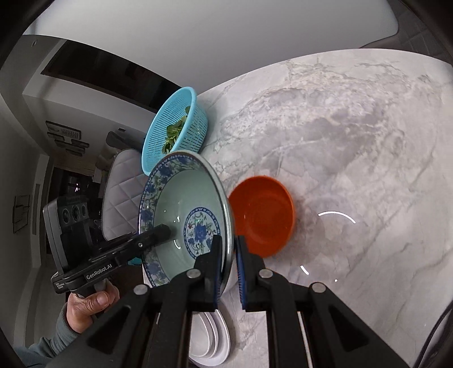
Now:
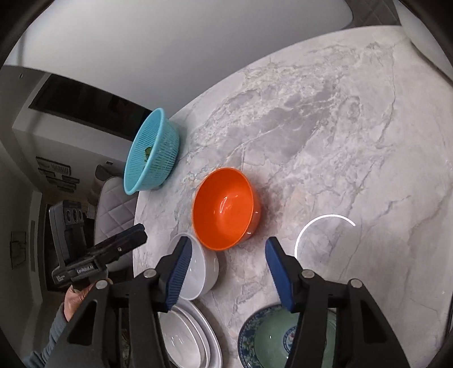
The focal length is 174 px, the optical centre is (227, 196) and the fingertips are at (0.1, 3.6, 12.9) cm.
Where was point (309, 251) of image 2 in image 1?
[330, 270]
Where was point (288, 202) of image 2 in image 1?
[320, 221]
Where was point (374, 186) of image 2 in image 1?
[398, 226]
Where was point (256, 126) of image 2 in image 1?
[297, 132]
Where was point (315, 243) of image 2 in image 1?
[336, 263]
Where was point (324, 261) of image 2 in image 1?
[341, 281]
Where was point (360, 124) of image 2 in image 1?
[400, 162]
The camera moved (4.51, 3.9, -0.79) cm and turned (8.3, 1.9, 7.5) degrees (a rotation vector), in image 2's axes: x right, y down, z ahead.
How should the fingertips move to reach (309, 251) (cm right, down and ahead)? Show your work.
In image 1: (330, 270)
Lens distortion: too large to triangulate
Estimated depth ≈ 18.0 cm
Right of the camera ≈ 9.7 cm
Down from the camera ≈ 6.5 cm
Offset = (right, down, depth) - fingertips = (9.7, 6.5, 18.0) - (0.1, 3.6, 12.9) = (9.6, 2.9, 5.1) cm
Would closing now pinch that exact spot? no
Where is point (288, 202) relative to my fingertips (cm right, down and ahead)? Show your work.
In image 1: (320, 221)
Lens distortion: noticeable, but triangulation still works here
Without the rotation = (320, 221) rotated by (-8.3, -1.9, -7.5) degrees = (319, 234)
Shift in y = 234 - 202 = 32 px
Pixels from centre = 234 - 196 = 38 px
Depth = (focal length × move down - pixels from centre × move ahead) / shift = (174 × 3.9 - 38 × (-0.79)) / 32 = (678.6 - (-30.02)) / 32 = 708.62 / 32 = 22.1 cm
Right of the camera ≈ 8.2 cm
Down from the camera ≈ 0.9 cm
Offset = (right, down, depth) - fingertips = (8.2, 0.9, 22.1) - (0.1, 3.6, 12.9) = (8.1, -2.7, 9.2) cm
Would closing now pinch that exact spot? no
